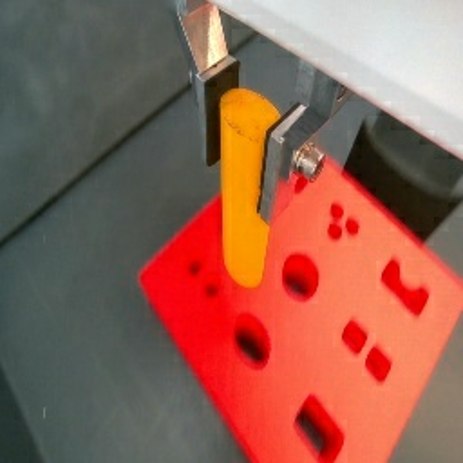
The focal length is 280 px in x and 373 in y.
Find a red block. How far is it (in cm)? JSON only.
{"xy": [279, 360], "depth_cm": 24.4}
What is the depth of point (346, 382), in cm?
23.7
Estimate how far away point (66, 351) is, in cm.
29.2
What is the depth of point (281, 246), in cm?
28.7
